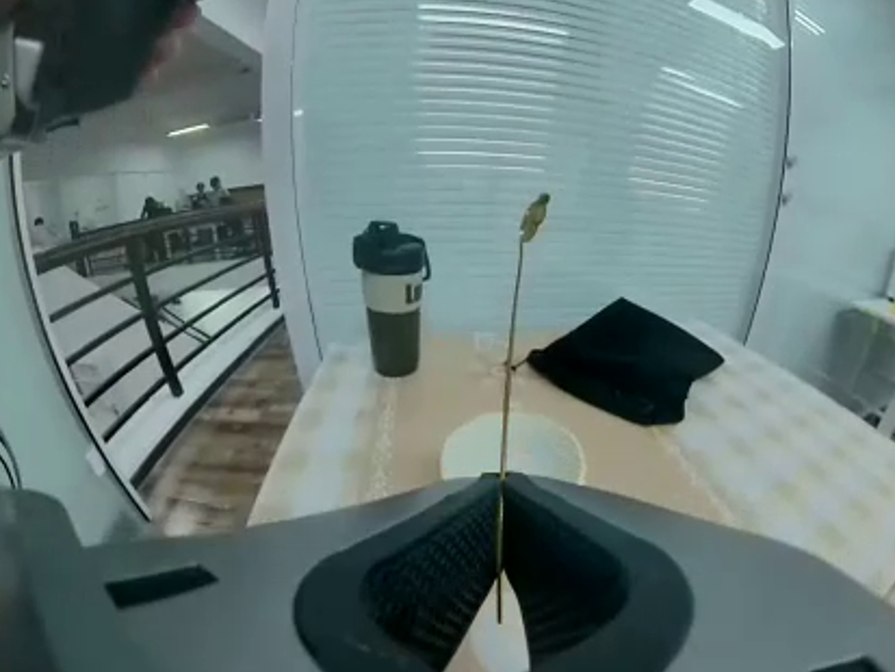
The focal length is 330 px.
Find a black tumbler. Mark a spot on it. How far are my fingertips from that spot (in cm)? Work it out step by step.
Where the fingertips would meet: at (478, 467), depth ≈ 10.7 cm
Black tumbler: at (393, 261), depth ≈ 37.8 cm
Ahead = object depth - fingertip depth = 37.8 - 10.7 = 27.1 cm
Right of the fingertips ≈ -11.8 cm
Down from the fingertips ≈ -11.5 cm
Distance = √(ahead² + right² + down²) = √(27.1² + (-11.8)² + (-11.5)²) = 31.7 cm
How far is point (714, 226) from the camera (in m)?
0.67
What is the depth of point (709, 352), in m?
0.51
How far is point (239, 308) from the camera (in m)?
2.07
